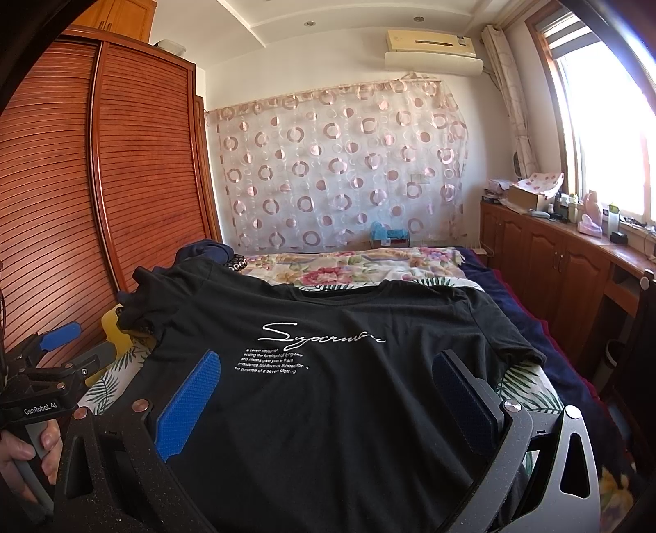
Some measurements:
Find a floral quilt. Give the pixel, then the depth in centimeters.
(349,263), 139.4 centimetres
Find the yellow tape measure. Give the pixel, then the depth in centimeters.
I don't see a yellow tape measure.
